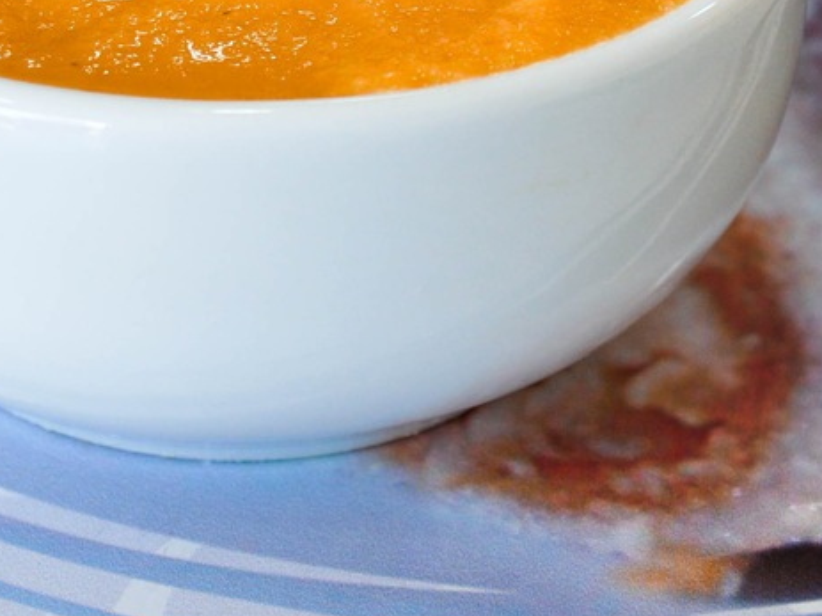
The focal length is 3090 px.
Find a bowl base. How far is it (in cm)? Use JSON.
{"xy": [229, 448], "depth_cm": 35.2}
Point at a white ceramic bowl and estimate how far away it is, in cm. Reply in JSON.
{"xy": [240, 192], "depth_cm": 31.5}
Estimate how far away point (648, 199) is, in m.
0.335
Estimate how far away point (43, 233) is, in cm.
32.2
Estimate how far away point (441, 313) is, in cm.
32.8
